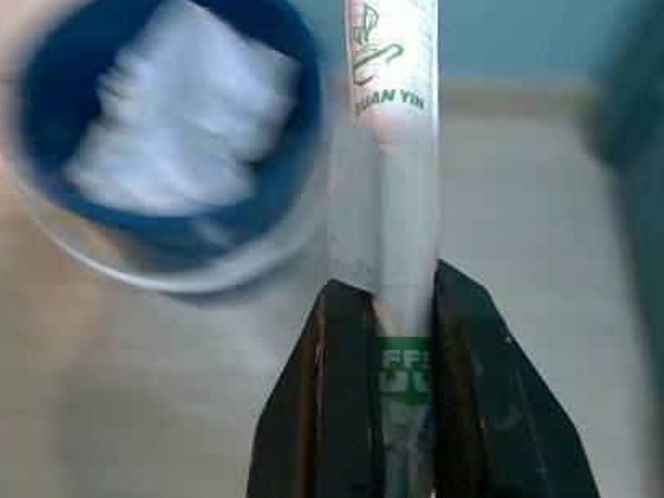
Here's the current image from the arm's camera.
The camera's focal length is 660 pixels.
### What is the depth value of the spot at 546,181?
84.8cm

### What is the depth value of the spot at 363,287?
8.9cm

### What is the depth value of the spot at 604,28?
75.5cm

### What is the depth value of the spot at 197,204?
69.8cm

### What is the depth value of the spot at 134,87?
68.8cm

